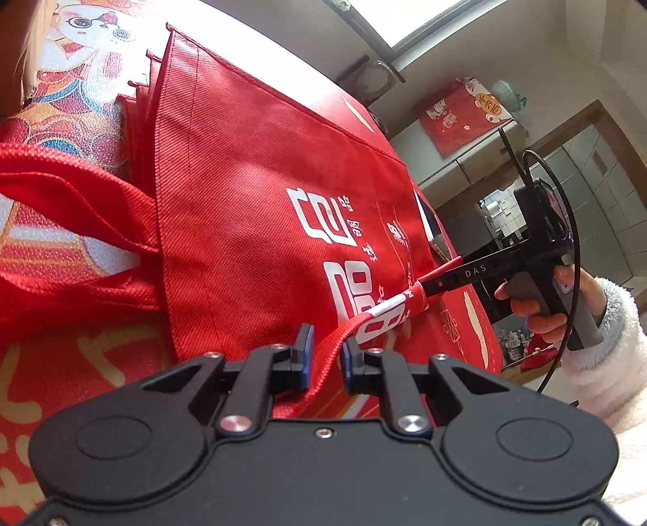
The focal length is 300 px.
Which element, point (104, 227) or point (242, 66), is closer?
point (104, 227)

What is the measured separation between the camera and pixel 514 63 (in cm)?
159.2

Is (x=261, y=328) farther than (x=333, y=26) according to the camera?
No

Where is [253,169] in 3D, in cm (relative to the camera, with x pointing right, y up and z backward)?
(-4.3, 5.8, -17.6)

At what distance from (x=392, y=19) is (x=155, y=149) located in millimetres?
1899

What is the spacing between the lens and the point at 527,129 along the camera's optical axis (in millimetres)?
1689

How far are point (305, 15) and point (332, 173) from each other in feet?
4.372

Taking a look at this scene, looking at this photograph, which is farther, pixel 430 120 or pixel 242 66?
pixel 430 120

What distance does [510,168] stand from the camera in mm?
1884

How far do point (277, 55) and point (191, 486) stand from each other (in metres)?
0.597

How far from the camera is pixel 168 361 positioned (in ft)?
0.368

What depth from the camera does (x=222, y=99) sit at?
165 mm

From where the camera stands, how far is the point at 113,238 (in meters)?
0.096

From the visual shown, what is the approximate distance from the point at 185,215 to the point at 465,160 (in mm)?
1939

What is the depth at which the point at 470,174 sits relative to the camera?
1.851m

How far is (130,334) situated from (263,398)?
0.242 ft

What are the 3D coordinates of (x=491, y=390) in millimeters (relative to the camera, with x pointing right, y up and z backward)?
(48, -36, -72)

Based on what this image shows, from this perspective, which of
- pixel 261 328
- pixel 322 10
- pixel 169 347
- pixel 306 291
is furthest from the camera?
pixel 322 10

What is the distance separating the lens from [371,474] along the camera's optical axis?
4.5cm

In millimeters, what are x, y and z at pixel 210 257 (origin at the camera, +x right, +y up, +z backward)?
(-52, 3, -132)

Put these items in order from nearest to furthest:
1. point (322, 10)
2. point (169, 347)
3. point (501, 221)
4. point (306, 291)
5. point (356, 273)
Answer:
point (169, 347), point (306, 291), point (356, 273), point (322, 10), point (501, 221)

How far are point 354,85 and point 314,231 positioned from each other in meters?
1.682

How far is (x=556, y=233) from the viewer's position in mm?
229
